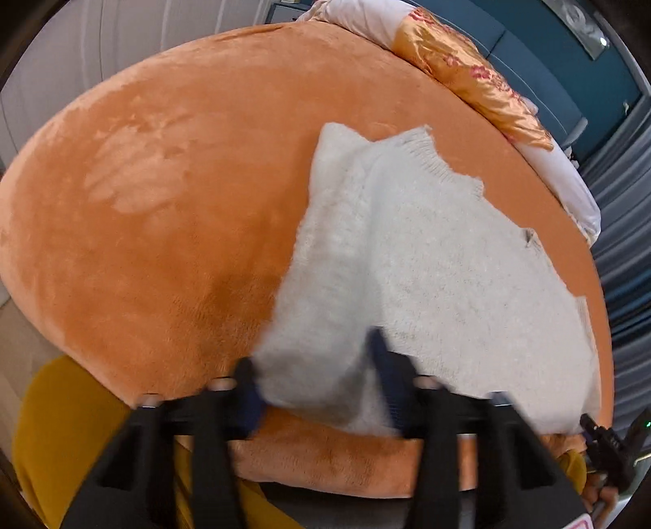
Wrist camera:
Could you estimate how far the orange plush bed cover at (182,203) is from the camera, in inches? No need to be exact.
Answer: 5 inches
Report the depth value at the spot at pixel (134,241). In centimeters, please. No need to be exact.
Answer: 11 centimeters
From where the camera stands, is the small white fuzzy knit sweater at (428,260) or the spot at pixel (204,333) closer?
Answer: the spot at pixel (204,333)
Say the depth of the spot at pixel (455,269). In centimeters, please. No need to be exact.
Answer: 18 centimeters
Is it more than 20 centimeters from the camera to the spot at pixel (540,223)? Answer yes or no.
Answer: yes
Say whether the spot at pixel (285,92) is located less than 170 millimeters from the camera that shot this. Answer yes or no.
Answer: no
